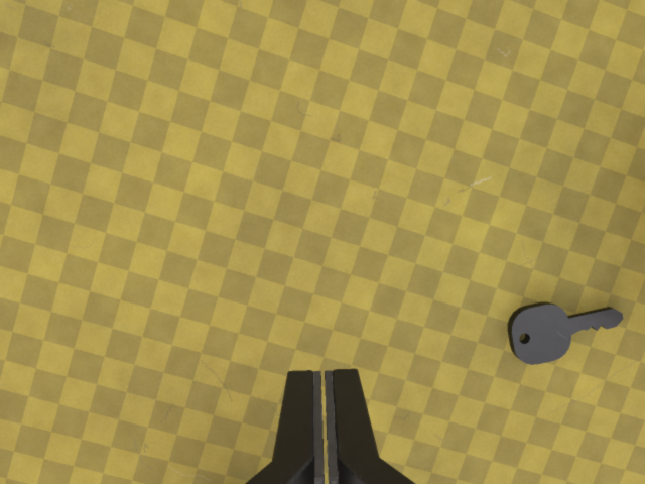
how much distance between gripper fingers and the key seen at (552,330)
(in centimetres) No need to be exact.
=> 10 centimetres
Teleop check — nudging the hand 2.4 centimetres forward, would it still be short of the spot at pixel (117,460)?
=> Yes
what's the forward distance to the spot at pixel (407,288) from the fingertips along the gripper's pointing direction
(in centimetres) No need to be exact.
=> 6 centimetres
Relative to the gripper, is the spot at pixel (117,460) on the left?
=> Yes
